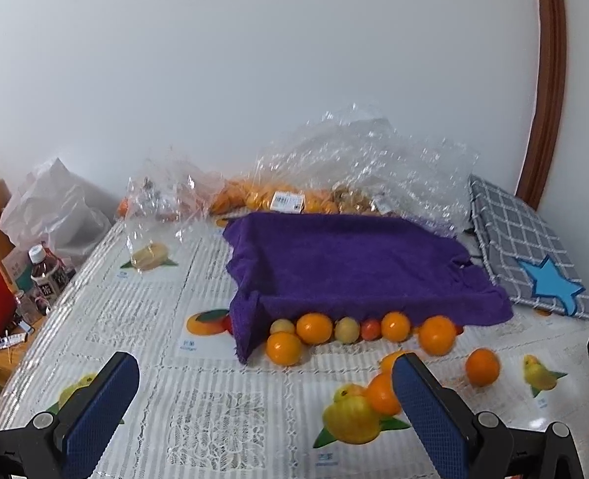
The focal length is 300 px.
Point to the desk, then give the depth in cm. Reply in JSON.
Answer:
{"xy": [193, 419], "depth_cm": 20.9}

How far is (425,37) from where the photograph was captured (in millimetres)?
489

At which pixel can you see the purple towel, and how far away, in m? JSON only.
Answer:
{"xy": [350, 266], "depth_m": 0.415}

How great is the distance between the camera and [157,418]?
8.02 inches

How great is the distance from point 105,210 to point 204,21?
0.489m

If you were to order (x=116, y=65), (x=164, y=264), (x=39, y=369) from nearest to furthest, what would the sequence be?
(x=39, y=369)
(x=164, y=264)
(x=116, y=65)

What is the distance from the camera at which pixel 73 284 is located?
34.7cm

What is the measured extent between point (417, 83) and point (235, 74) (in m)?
0.370

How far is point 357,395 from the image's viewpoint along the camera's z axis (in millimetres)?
244

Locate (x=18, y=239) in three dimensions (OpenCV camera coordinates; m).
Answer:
(-0.549, -0.016, 0.422)

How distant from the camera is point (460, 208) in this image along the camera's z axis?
0.480 meters

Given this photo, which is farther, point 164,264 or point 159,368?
point 164,264

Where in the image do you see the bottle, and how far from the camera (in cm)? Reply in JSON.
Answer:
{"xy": [47, 271], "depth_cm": 37.9}

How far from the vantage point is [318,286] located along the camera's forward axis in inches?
14.73

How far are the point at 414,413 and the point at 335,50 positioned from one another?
1.981ft

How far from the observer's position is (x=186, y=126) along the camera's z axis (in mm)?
564

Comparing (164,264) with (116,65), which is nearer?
(164,264)

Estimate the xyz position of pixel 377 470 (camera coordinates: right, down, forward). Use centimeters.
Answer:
(6.9, 17.5, 17.9)

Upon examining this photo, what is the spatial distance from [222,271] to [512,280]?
436mm

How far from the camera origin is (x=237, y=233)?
1.479 feet
